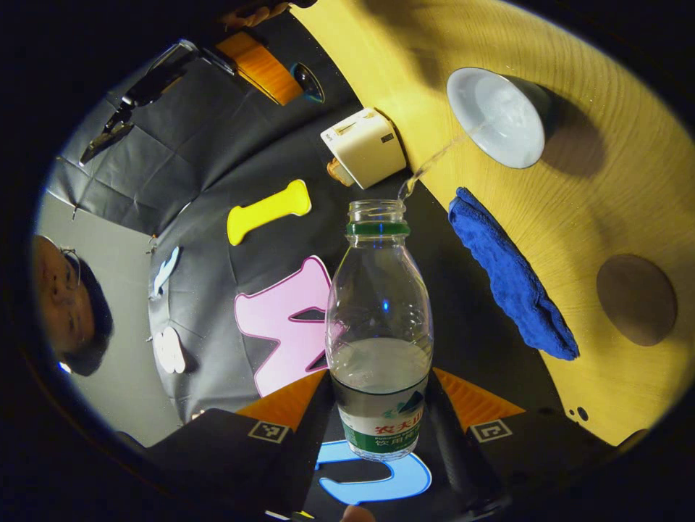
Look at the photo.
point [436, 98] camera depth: 20.0 centimetres
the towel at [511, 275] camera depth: 29.4 centimetres
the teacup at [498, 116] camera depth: 8.1 centimetres
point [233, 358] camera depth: 52.1 centimetres
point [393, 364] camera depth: 9.2 centimetres
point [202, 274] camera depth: 67.0 centimetres
